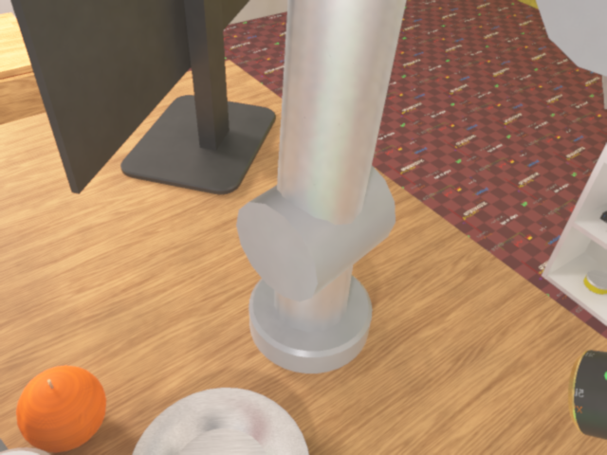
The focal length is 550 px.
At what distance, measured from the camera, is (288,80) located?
1.203ft

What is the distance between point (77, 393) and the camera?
445mm

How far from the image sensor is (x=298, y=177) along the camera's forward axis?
407mm

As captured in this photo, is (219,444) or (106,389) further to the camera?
(106,389)

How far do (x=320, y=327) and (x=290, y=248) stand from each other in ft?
0.408

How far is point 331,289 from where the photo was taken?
491 millimetres

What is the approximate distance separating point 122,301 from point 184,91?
45.2 cm

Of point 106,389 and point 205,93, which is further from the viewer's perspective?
point 205,93

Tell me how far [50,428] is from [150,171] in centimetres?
39.0

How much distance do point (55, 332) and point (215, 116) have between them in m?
0.350

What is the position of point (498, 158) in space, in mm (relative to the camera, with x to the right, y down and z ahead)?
(841, -297, 2380)

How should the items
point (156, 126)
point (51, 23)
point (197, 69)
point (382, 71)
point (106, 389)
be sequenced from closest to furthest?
1. point (382, 71)
2. point (51, 23)
3. point (106, 389)
4. point (197, 69)
5. point (156, 126)

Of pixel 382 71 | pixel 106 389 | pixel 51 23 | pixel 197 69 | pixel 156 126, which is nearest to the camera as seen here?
pixel 382 71

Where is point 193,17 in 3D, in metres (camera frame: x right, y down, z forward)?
(-0.131, -0.250, 0.657)

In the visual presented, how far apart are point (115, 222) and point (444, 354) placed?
41.7 cm

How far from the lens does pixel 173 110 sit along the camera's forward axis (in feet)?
2.814

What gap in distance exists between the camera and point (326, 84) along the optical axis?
34.6 centimetres

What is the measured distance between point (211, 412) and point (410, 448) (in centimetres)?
17.8

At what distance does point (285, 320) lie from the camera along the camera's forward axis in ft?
1.753

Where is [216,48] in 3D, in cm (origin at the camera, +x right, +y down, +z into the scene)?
(-11.2, -23.0, 70.9)

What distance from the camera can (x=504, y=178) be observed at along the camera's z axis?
227.6 cm

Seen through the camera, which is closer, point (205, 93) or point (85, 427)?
point (85, 427)

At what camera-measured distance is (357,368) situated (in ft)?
1.775
